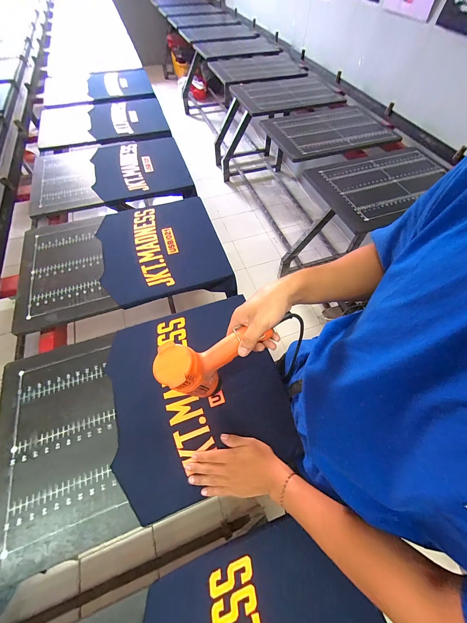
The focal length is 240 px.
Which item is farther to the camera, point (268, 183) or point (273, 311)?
point (268, 183)

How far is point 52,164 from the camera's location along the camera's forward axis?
3.434ft

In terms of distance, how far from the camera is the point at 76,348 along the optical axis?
1.962 feet

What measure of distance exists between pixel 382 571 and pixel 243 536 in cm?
24.9

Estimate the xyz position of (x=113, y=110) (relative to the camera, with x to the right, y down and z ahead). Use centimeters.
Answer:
(-69.4, -117.5, 135.5)

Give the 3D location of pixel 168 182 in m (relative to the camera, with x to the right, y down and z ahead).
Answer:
(-0.265, -0.534, 0.963)

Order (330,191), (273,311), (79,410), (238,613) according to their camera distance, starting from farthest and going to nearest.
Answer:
(330,191), (79,410), (238,613), (273,311)

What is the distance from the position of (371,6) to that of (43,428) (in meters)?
2.336

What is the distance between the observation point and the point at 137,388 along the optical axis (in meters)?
0.555

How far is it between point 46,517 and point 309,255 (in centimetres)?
205.0

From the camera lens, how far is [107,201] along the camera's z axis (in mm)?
953

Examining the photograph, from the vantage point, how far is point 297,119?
1.257 m

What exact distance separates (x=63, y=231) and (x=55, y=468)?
0.710 metres

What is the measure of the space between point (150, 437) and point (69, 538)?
7.52 inches

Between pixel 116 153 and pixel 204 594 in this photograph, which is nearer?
pixel 204 594

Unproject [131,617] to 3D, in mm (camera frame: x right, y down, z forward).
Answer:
(-157, 468, 388)

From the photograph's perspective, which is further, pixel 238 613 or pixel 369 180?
pixel 369 180

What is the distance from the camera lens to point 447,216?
230 mm

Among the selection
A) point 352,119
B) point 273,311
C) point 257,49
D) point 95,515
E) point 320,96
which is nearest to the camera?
point 273,311

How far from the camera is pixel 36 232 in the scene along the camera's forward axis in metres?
0.808

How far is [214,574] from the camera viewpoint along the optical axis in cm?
40.9

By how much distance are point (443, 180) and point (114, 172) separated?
115.4cm

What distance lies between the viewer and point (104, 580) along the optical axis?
3.472 feet
